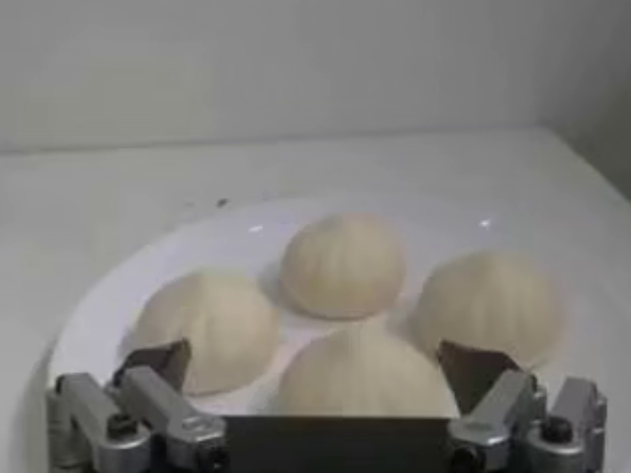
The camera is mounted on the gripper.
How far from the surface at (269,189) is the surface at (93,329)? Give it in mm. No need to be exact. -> Close to 269 millimeters.
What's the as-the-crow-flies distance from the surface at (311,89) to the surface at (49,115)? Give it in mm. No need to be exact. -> That's roughly 272 millimeters.
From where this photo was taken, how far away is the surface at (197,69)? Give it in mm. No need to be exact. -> Looks like 641 millimeters.
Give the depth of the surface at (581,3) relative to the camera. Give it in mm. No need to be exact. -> Somewhere near 623 millimeters.
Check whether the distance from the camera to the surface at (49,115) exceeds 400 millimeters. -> Yep.
